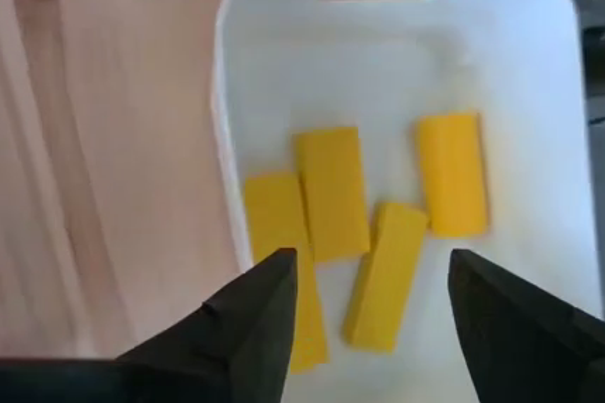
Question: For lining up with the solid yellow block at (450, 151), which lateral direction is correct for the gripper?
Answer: right

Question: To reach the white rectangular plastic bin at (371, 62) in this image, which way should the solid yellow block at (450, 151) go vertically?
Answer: up

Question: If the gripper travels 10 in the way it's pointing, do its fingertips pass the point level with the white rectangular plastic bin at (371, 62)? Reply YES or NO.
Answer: YES

